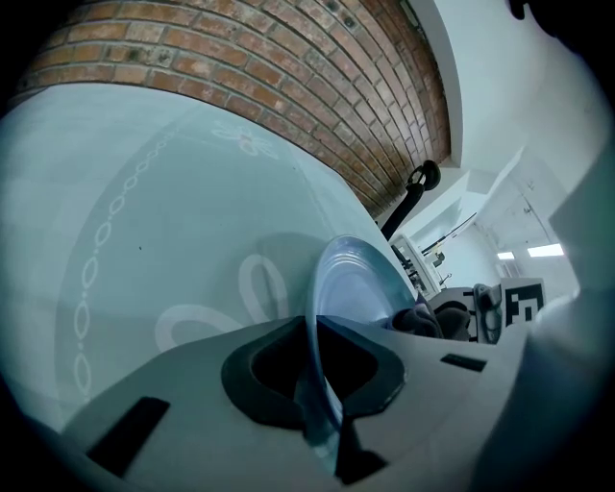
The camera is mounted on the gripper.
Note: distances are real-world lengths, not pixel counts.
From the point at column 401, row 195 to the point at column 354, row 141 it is 0.709 m.
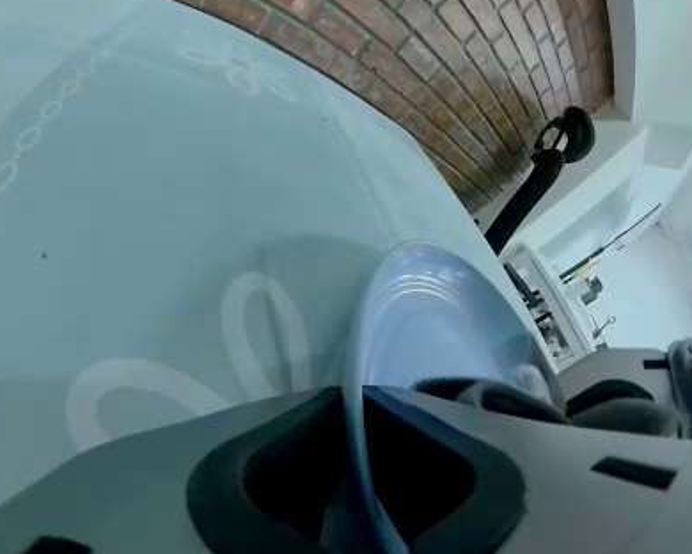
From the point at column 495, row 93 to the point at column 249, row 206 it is 0.787 m.
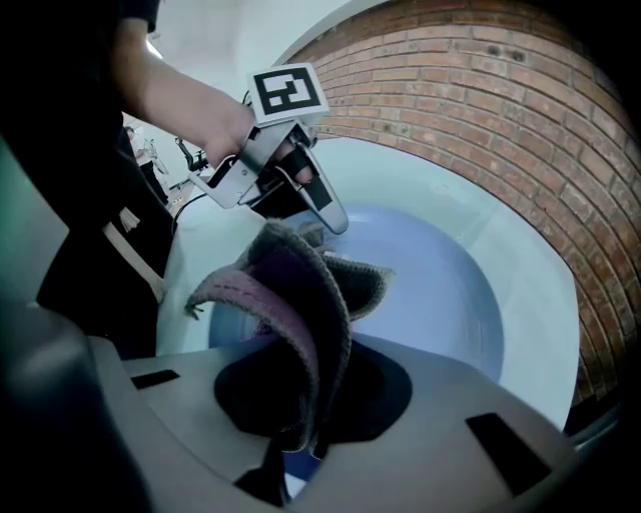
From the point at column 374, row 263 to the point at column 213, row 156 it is 0.200 m.
